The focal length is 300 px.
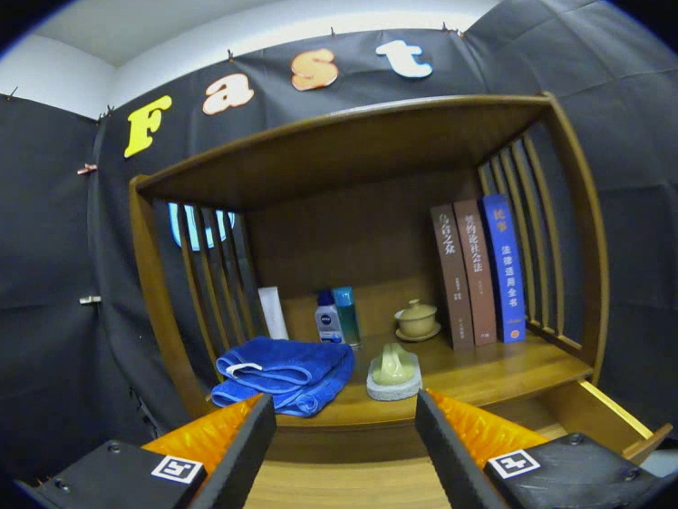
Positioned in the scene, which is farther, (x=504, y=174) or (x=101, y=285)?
(x=101, y=285)

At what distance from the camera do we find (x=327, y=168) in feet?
1.511

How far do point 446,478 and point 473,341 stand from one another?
16.59 inches

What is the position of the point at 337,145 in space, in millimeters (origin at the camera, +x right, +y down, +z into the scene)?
(-2, -165, 368)

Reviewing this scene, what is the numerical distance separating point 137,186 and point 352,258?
447 mm

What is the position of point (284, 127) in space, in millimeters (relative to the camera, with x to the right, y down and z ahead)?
(-61, -164, 302)

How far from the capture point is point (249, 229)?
0.672m

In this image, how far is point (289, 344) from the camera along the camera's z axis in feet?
1.539

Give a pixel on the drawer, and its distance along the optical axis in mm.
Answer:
[347, 494], 257 mm

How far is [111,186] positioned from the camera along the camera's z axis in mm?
1078

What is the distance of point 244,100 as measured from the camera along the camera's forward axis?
107.3cm

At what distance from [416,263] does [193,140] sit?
3.556ft

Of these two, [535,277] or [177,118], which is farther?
[177,118]

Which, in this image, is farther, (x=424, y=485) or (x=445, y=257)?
(x=445, y=257)

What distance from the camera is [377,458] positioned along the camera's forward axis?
32.6 centimetres

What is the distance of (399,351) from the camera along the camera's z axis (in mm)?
387

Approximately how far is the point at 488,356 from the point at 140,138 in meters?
1.604

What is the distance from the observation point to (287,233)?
658 mm
